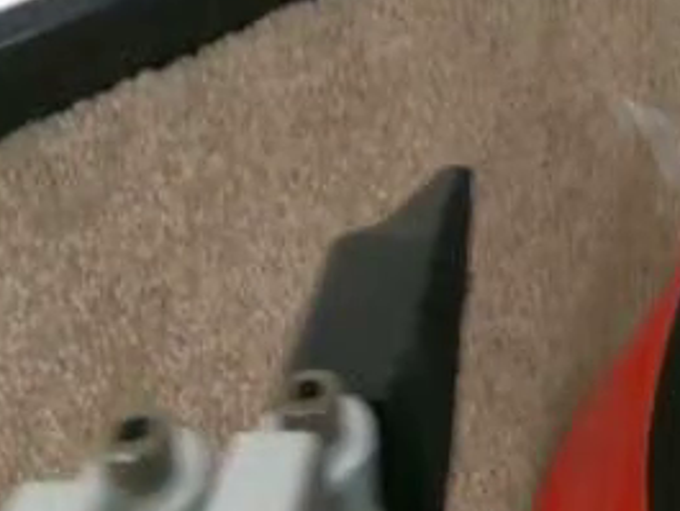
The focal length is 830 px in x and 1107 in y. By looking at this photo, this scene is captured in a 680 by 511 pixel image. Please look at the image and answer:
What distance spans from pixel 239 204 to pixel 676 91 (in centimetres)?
21.9

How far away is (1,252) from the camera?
370 millimetres

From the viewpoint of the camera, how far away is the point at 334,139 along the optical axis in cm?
38.7

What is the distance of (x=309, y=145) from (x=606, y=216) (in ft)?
0.464

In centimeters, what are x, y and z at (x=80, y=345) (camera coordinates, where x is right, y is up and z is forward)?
(-9.9, -2.7, 36.1)

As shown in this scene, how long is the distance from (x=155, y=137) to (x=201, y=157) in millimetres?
20

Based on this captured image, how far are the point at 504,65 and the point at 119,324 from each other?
193mm

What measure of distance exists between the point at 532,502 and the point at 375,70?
0.541ft

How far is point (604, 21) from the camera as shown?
410 mm

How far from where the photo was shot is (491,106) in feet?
1.293

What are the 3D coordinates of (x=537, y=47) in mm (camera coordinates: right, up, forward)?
(99, 78, 404)

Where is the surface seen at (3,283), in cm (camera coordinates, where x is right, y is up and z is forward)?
(-12.9, -0.8, 36.7)

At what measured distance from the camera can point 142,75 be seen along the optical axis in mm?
391

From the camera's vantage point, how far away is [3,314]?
36.4 centimetres

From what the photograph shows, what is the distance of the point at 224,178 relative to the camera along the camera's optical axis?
381 millimetres

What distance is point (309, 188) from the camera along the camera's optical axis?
0.382m

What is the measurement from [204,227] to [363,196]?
0.223ft

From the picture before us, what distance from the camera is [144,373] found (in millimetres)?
359
